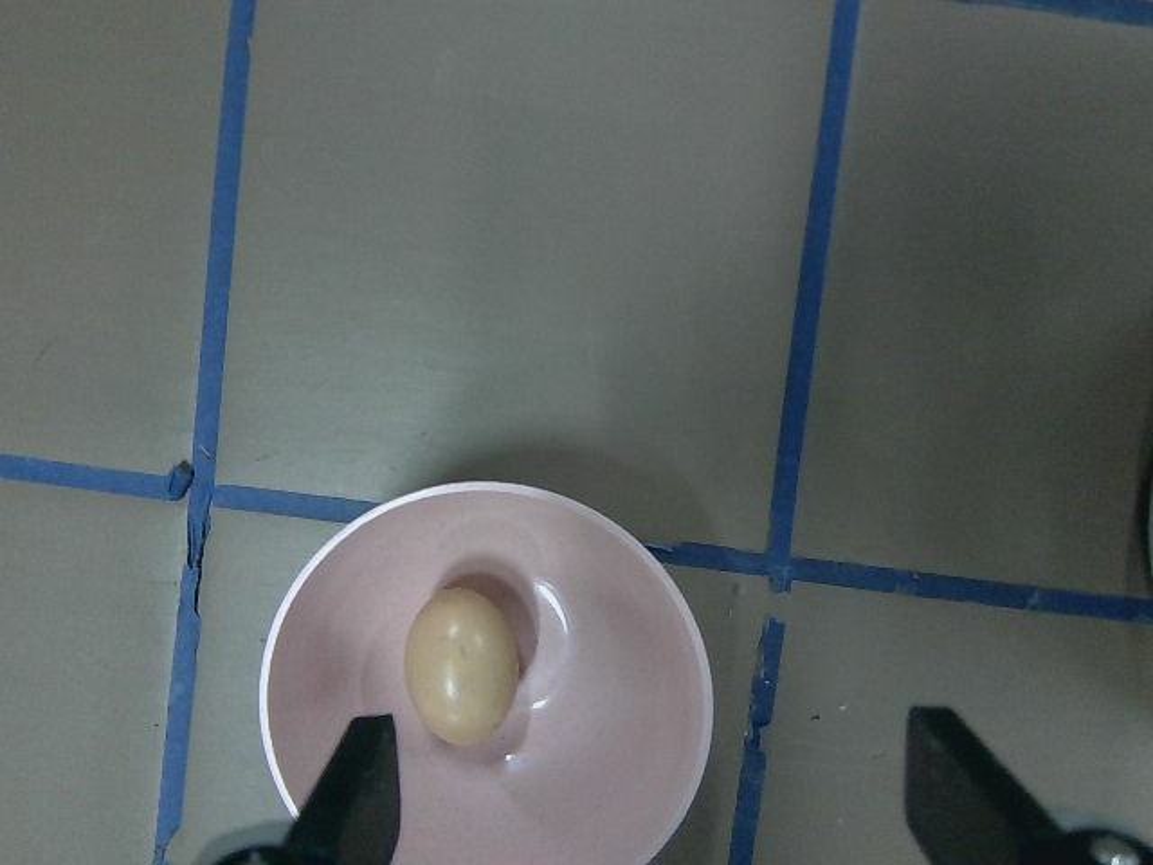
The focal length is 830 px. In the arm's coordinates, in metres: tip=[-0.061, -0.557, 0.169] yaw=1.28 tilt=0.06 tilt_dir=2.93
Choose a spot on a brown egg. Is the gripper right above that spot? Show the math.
Brown egg: pixel (463, 669)
Where the gripper would land: (618, 577)
Gap right in the image ≈ -0.056 m
Gap up in the image ≈ -0.033 m
Image right, in the arm's axes = (cos(yaw), sin(yaw)) = (cos(1.28), sin(1.28)) = (0.287, 0.958)
Image up, in the arm's axes = (-sin(yaw), cos(yaw)) = (-0.958, 0.287)
Move = gap right × image right + gap up × image up = -0.056 × (0.287, 0.958) + (-0.033) × (-0.958, 0.287) = (0.016, -0.063) m
New position = tip + move = (-0.061, -0.557) + (0.016, -0.063) = (-0.045, -0.620) m
Length of the move = √(0.016² + (-0.063)²) = 0.065 m
Lined up (within 0.02 m)? 0.065 ≥ 0.02, so no
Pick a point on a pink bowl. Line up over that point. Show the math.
Pink bowl: pixel (622, 597)
Where the gripper would land: (618, 577)
Gap right in the image ≈ 0.002 m
Gap up in the image ≈ -0.011 m
Image right, in the arm's axes = (cos(yaw), sin(yaw)) = (cos(1.28), sin(1.28)) = (0.287, 0.958)
Image up, in the arm's axes = (-sin(yaw), cos(yaw)) = (-0.958, 0.287)
Move = gap right × image right + gap up × image up = 0.002 × (0.287, 0.958) + (-0.011) × (-0.958, 0.287) = (0.011, -0.001) m
New position = tip + move = (-0.061, -0.557) + (0.011, -0.001) = (-0.050, -0.558) m
Length of the move = √(0.011² + (-0.001)²) = 0.011 m
Lined up to begin with (within 0.02 m)? 0.011 < 0.02, so yes
